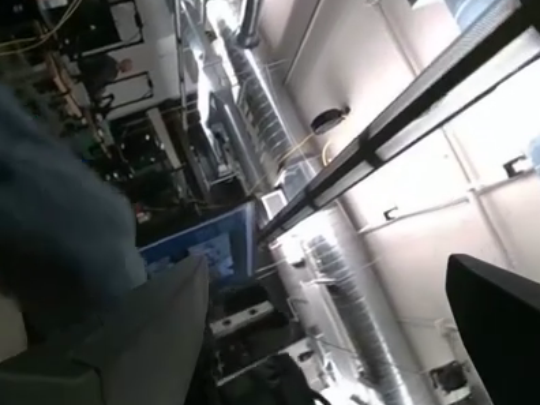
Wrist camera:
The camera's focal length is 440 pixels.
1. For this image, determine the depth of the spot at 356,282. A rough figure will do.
Depth: 178 inches.
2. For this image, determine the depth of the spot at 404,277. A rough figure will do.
Depth: 164 inches.
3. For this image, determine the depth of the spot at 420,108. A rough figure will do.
Depth: 68 inches.
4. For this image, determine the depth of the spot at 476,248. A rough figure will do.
Depth: 122 inches.
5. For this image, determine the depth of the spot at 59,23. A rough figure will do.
Depth: 167 inches.
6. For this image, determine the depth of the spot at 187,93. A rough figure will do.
Depth: 237 inches.
